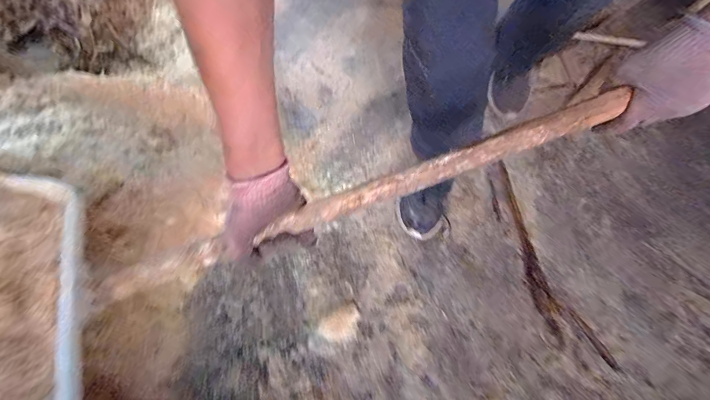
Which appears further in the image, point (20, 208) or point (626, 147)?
point (626, 147)

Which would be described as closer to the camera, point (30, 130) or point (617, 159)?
point (30, 130)

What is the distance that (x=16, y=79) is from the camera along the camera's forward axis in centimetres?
71.3

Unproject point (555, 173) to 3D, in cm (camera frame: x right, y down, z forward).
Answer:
(47.5, -6.3, 77.9)

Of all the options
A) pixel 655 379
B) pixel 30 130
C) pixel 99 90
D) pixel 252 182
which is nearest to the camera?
pixel 252 182

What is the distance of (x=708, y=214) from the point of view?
74.6 cm

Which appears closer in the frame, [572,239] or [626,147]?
[572,239]

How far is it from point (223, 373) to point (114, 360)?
0.186 m

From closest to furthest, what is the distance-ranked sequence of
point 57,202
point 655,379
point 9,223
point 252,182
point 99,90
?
point 252,182 < point 9,223 < point 57,202 < point 655,379 < point 99,90

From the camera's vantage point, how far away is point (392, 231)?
70.9 cm

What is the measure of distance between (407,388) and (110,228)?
611 mm

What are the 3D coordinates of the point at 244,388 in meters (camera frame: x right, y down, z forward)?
(-0.188, 0.321, 0.560)

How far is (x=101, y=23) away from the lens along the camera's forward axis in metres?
1.006

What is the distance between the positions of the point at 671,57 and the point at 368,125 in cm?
60.0

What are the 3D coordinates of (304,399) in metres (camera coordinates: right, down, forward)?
(-0.086, 0.336, 0.555)

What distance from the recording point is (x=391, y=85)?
0.963m

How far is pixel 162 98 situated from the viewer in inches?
32.82

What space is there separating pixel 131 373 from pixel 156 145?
0.476m

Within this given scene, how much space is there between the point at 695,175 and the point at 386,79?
798 mm

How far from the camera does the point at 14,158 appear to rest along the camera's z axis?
0.572 m

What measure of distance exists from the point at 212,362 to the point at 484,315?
1.647 ft

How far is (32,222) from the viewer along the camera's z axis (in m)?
0.438

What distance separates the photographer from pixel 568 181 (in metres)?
0.760
